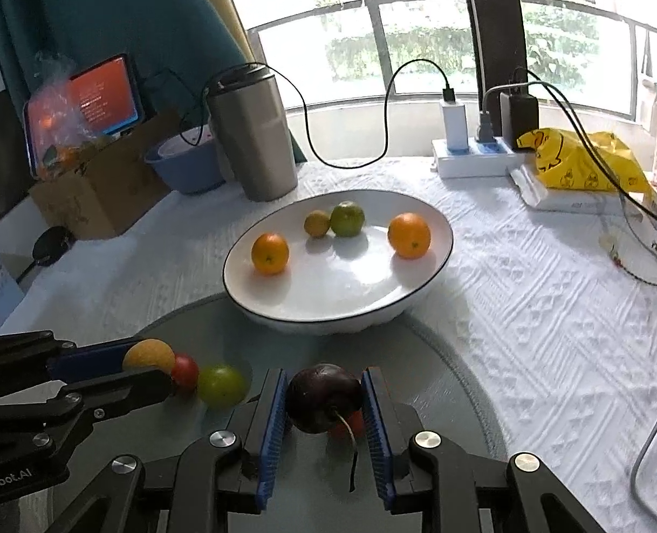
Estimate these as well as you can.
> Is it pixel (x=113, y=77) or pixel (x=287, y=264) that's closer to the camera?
pixel (x=287, y=264)
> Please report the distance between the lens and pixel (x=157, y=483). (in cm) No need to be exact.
roughly 6 centimeters
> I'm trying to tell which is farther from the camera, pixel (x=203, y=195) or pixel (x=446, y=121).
pixel (x=203, y=195)
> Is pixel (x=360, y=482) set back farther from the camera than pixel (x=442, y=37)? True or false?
false
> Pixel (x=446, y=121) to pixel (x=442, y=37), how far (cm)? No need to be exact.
roughly 165 centimeters
